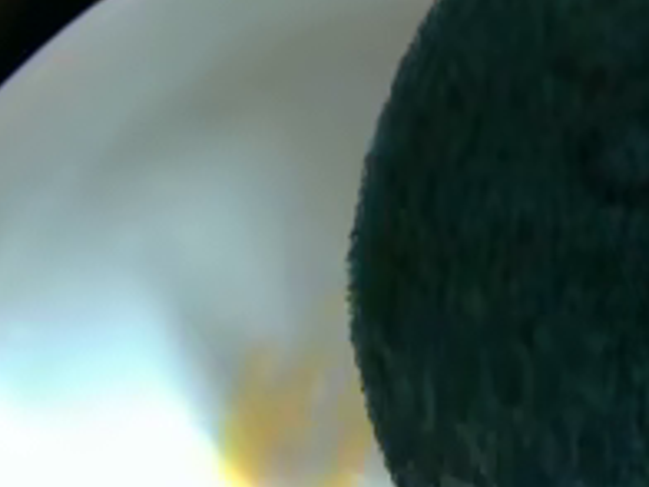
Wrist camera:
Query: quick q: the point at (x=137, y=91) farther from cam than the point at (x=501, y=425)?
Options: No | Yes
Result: Yes
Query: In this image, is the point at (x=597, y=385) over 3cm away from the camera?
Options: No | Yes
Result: Yes
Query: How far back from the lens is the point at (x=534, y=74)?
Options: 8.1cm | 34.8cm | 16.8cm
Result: 8.1cm
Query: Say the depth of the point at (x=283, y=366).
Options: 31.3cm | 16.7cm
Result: 16.7cm
